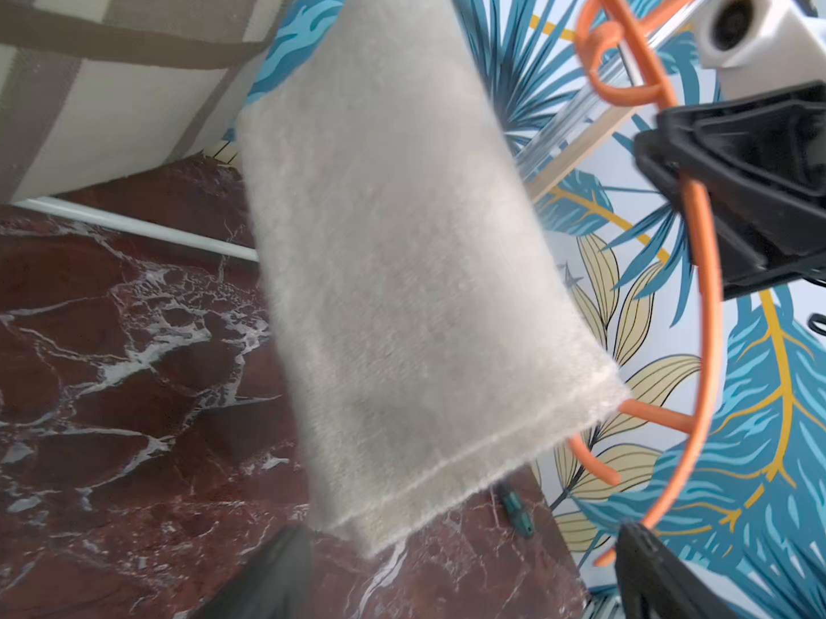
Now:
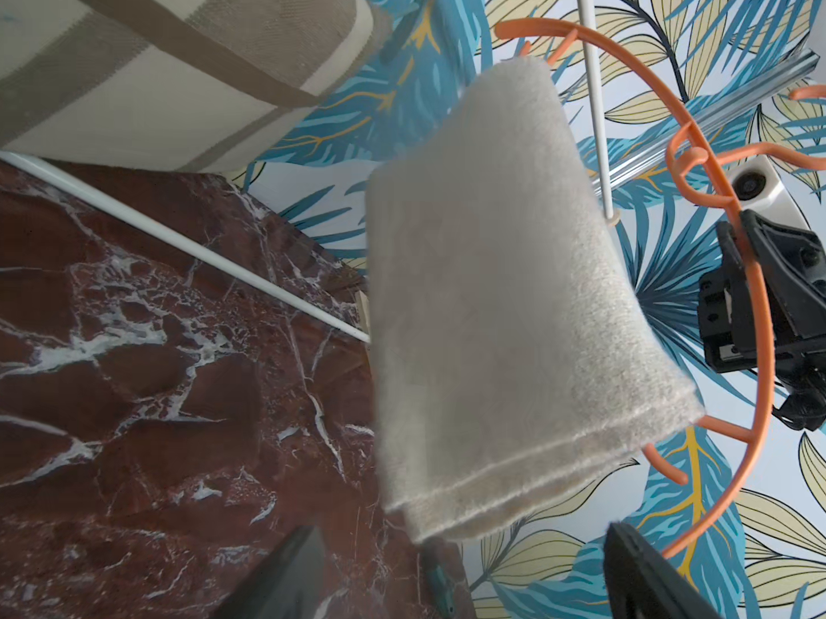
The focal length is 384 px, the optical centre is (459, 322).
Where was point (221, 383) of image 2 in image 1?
[269, 364]
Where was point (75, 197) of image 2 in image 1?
[99, 226]
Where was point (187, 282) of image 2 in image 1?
[219, 278]
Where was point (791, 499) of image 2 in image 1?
out of view
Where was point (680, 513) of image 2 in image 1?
[767, 408]
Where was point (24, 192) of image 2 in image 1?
[56, 232]
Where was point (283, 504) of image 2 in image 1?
hidden
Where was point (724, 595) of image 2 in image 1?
out of view
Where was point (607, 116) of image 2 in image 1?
out of view
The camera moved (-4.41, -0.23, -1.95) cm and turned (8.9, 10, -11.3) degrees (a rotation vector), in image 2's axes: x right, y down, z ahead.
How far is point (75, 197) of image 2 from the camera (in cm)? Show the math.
In image 1: (99, 226)
Lens distortion: small
Without the rotation = (99, 226) rotated by (-8.9, -10, 11.3) degrees = (-4, 189)
Shift in x = -4 - 75 = -79 px
Pixels from centre = -4 - 459 = -463 px
Depth = (focal length * move right - pixels from centre * move ahead) / shift = (384 * (-4.41) - (-463) * (-1.95)) / (-79) = (-1693.44 - 902.85) / (-79) = -2596.29 / (-79) = 32.9 cm
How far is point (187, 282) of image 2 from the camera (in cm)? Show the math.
In image 1: (219, 278)
Lens distortion: small
Without the rotation = (219, 278) rotated by (-8.9, -10, 11.3) degrees = (129, 277)
Shift in x = 129 - 187 = -58 px
Pixels from centre = 129 - 459 = -330 px
Depth = (focal length * move right - pixels from centre * move ahead) / shift = (384 * (-4.41) - (-330) * (-1.95)) / (-58) = (-1693.44 - 643.5) / (-58) = -2336.94 / (-58) = 40.3 cm
